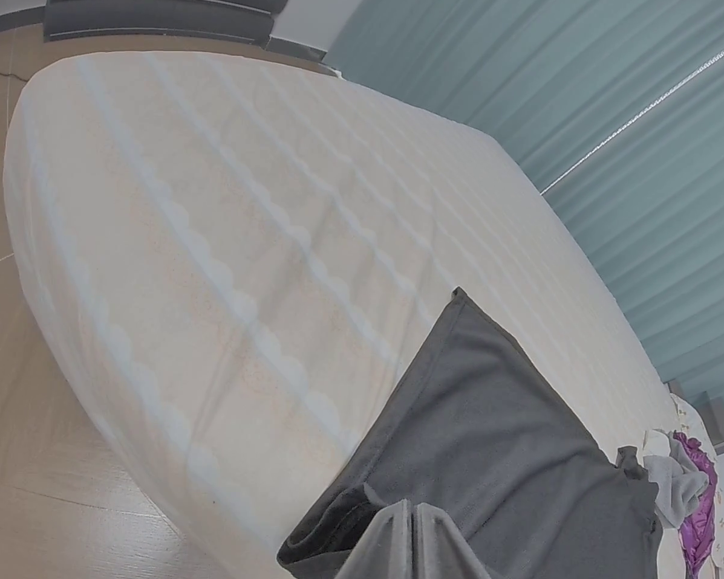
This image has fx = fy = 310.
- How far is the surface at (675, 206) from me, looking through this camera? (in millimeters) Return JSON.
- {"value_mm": 1042}
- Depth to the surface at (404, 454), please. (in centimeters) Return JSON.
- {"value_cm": 19.6}
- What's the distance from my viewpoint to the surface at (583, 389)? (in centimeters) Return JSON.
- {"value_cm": 42.0}
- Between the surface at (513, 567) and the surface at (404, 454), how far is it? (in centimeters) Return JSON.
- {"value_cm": 14.5}
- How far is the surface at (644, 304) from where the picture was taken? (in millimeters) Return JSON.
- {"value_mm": 1250}
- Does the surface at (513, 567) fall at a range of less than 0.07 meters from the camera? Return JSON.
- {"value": false}
